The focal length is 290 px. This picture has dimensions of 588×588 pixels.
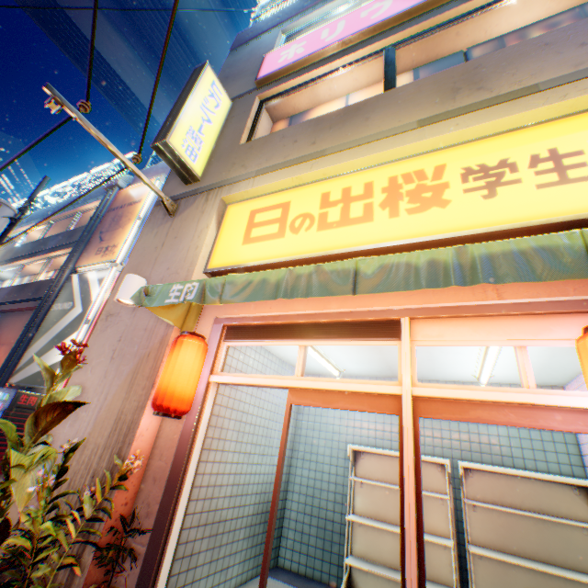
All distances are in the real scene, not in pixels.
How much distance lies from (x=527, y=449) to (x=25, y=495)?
6266 millimetres

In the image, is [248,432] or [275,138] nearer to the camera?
[248,432]

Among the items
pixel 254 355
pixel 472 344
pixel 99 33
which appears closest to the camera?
pixel 472 344

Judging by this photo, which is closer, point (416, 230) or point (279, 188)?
point (416, 230)

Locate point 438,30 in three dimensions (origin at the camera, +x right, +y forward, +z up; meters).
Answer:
(2.42, 4.92, 4.41)

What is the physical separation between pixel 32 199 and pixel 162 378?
11.6m

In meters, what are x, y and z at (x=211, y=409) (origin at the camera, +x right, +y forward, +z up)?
(-1.03, 3.67, -1.44)

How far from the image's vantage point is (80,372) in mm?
4359

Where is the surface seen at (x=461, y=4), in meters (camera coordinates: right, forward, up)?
(2.69, 4.71, 4.64)

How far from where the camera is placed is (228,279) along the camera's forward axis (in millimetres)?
2809

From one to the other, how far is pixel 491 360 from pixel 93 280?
12277 mm

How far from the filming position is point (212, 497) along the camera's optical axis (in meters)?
3.80

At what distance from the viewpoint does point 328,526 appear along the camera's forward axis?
16.3ft

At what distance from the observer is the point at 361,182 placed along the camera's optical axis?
3.93 metres

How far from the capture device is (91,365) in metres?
4.33

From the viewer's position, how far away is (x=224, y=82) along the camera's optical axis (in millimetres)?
7691

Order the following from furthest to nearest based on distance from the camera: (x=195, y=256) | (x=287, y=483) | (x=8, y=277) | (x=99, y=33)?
(x=99, y=33), (x=8, y=277), (x=287, y=483), (x=195, y=256)

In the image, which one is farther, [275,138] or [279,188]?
[275,138]

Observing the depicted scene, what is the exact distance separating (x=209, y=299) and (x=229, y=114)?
219 inches

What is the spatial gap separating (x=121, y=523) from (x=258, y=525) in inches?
91.3

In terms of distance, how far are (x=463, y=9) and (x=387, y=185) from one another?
3676 millimetres

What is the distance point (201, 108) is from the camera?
580 centimetres

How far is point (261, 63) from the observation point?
267 inches
